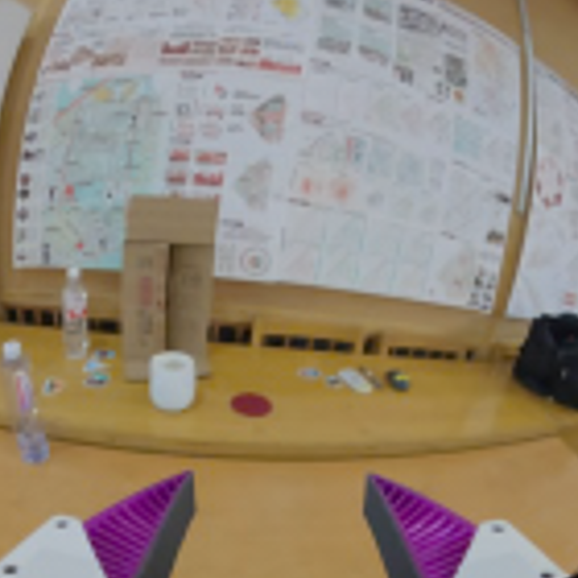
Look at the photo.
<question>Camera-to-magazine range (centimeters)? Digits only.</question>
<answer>not in frame</answer>
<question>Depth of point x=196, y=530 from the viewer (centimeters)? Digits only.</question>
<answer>45.0</answer>
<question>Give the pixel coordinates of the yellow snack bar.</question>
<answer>no yellow snack bar in view</answer>
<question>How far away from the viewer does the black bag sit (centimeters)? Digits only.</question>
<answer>90.5</answer>
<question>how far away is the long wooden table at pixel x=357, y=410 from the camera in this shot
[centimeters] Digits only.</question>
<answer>79.5</answer>
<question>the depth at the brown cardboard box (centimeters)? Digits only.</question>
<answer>85.8</answer>
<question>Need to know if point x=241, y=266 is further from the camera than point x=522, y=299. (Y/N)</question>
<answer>N</answer>
